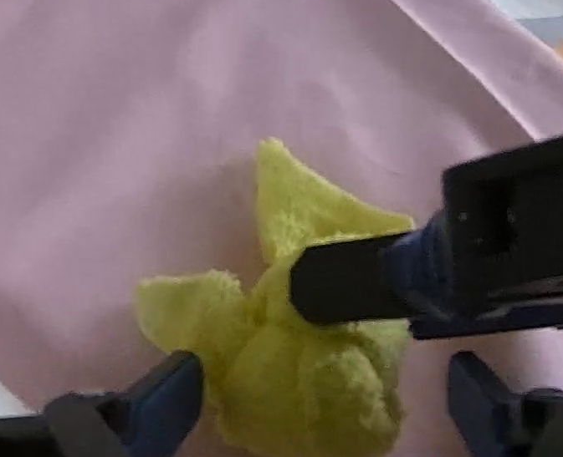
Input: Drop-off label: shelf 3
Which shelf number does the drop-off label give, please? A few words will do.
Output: Shelf 3
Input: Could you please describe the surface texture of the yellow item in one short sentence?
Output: It looks soft and fuzzy, like plush or terry cloth.
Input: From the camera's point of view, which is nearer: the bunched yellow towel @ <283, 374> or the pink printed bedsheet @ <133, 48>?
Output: bunched yellow towel
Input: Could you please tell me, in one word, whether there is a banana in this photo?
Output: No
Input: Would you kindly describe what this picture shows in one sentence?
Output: A soft, fuzzy yellow item with two pointed parts sits on a pink cloth, with black gripper parts around it.
